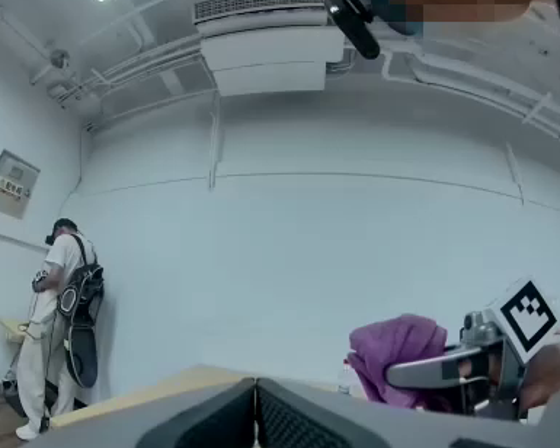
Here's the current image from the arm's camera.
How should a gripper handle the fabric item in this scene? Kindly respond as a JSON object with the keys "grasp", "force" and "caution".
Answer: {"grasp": "pinch a raised fold of the fabric", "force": "light to moderate", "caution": "avoid colliding with the metallic device beside it"}
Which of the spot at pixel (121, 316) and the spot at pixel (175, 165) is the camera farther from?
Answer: the spot at pixel (175, 165)
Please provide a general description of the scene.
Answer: The photo shows a room with pale walls and exposed pipes along the ceiling, viewed from behind a set of dark gripper jaws. On the right, a purple cloth is beside a metallic gripping device bearing a black and white square marker. On the left, a person in a dark cap and light clothing stands near the wall with a black bag on the back.
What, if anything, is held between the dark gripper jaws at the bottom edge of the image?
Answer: Nothing is visible between the jaws at the bottom edge of the image.
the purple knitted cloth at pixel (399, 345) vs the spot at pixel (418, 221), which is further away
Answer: the spot at pixel (418, 221)
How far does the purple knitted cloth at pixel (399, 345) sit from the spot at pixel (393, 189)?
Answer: 1.47 m
